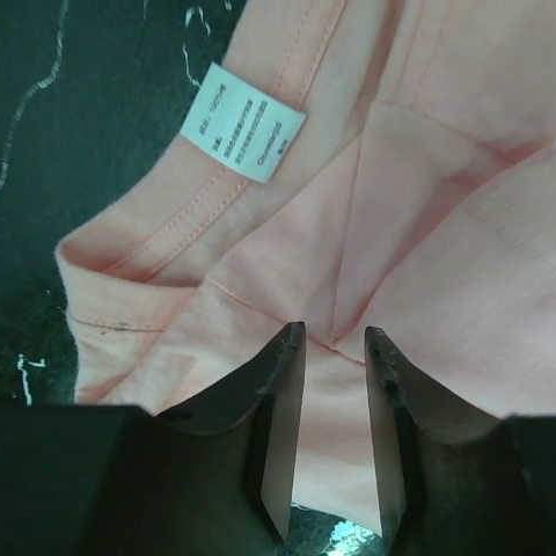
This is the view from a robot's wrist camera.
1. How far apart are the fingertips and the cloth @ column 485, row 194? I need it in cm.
6.7 cm
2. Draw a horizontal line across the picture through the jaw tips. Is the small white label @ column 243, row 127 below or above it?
above
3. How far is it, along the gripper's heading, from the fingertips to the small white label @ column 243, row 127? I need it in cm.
4.5 cm
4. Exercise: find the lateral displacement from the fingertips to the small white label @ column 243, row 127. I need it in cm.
left: 2.8 cm
